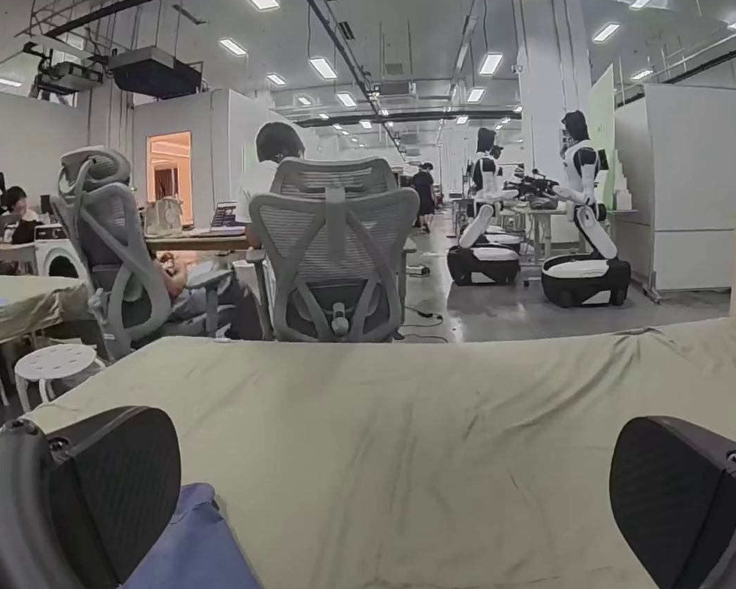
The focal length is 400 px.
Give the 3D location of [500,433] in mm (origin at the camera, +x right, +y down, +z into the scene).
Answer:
(240, 265, 692)

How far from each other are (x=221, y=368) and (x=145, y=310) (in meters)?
0.569

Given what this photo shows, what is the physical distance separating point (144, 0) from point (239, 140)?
3236 mm

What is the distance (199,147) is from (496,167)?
543.7 centimetres

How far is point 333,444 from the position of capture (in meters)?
0.701

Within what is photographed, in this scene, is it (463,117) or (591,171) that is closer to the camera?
(591,171)

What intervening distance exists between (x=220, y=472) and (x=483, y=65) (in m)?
7.477

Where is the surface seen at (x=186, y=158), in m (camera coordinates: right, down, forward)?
(-3.457, -2.440, 6.676)

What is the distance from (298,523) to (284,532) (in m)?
0.025

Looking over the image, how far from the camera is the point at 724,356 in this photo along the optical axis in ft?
2.519

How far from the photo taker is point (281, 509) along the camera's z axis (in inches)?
20.95

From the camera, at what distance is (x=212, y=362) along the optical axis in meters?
1.074

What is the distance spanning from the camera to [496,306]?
3040 millimetres

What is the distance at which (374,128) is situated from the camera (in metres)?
7.435

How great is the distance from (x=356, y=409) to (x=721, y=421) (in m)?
0.746

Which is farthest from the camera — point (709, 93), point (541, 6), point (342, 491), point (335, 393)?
point (541, 6)

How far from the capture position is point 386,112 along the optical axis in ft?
24.666

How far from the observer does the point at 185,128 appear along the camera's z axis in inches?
252.71

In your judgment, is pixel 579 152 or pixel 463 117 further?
pixel 463 117

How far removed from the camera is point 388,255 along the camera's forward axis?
1273 millimetres

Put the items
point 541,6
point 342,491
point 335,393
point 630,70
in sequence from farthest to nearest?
point 630,70 → point 541,6 → point 335,393 → point 342,491

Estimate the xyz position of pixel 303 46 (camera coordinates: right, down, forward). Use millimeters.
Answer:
(-1355, -4834, 6729)

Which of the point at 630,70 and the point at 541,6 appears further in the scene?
the point at 630,70
